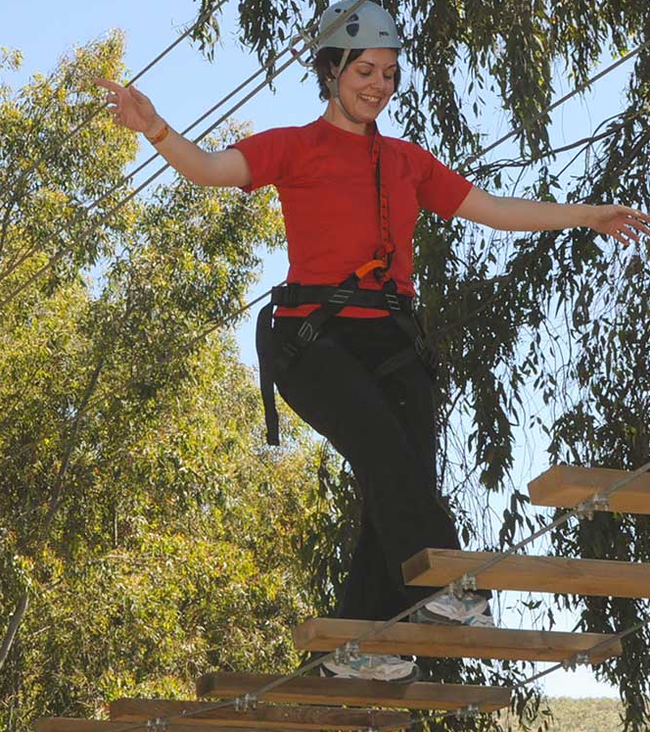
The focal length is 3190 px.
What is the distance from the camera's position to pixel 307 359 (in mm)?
6782

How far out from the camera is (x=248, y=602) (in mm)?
27485

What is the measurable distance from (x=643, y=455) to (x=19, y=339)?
16767mm

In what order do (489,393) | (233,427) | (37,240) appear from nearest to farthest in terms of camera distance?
(489,393)
(37,240)
(233,427)

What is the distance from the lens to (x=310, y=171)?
6.94 meters

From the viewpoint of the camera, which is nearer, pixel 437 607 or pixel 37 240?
pixel 437 607

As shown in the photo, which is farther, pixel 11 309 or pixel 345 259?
pixel 11 309

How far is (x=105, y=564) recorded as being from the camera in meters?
25.6

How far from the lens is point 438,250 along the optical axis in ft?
42.3

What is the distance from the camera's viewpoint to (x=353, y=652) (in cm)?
658

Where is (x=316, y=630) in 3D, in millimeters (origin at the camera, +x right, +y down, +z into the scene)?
(-16, 524, 6327)

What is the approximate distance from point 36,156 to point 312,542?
15.0 m

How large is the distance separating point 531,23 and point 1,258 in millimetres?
16071

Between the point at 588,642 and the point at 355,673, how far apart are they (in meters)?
0.54

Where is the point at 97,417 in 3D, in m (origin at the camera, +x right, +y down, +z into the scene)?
(-1.87, 0.43, 26.17)

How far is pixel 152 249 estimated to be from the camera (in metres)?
28.9

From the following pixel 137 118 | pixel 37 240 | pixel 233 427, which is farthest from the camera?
pixel 233 427

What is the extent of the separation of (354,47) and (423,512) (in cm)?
112

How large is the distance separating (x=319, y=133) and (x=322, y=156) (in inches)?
4.2

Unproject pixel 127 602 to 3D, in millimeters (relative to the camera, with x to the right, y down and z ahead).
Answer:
(-1555, 1860, 25179)

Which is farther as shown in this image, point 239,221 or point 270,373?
point 239,221

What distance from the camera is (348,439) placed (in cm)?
672

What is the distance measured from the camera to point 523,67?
41.7 feet
